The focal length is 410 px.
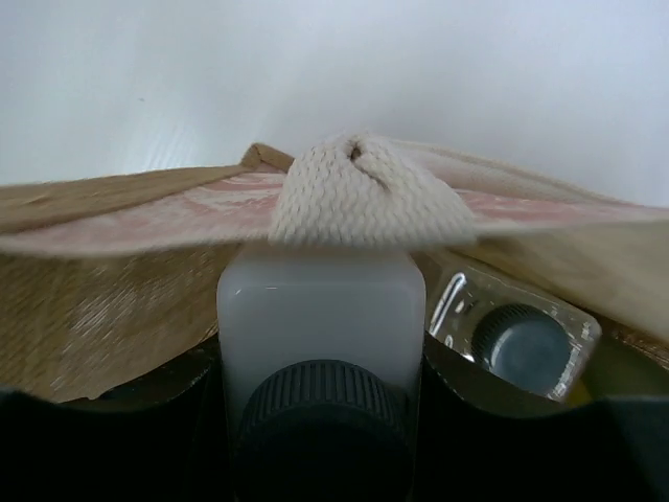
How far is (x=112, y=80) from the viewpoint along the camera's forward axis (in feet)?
1.056

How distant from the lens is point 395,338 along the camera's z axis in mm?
89

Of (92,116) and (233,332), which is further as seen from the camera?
(92,116)

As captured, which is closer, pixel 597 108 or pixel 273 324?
pixel 273 324

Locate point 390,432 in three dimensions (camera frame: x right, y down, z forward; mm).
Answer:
(11, 34, 78)

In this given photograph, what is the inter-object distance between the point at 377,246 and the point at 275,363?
0.035m

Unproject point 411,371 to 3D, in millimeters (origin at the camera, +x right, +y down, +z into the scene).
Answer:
(17, 26, 92)

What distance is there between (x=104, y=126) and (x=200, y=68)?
91 mm

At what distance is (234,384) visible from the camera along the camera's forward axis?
0.300 feet

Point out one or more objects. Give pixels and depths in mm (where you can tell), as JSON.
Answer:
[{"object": "clear square bottle", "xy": [512, 335]}, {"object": "frosted square bottle", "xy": [319, 303], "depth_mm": 86}]

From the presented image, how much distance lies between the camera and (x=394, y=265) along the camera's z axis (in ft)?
0.295

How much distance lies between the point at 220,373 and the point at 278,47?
0.292 meters

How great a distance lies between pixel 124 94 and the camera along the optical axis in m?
0.323

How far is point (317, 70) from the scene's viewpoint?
31.8cm

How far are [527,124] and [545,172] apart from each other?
0.040 metres

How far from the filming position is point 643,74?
31.3cm

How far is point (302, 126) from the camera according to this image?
0.325 metres
